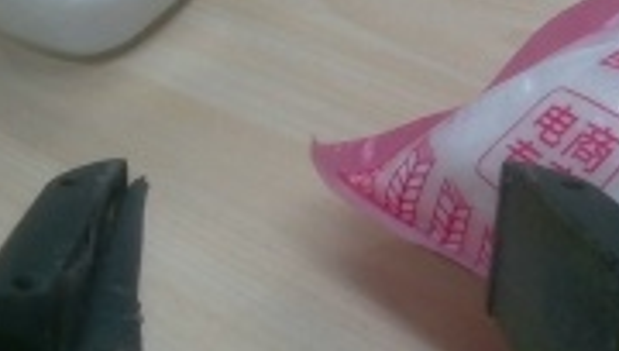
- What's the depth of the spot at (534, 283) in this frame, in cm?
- 9.2 cm.
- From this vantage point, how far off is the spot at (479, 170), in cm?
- 15.6 cm.
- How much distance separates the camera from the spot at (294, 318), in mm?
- 177 mm.
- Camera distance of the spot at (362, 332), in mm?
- 172 mm.
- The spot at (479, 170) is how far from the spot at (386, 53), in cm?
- 8.5 cm.
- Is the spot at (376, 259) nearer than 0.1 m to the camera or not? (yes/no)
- No.
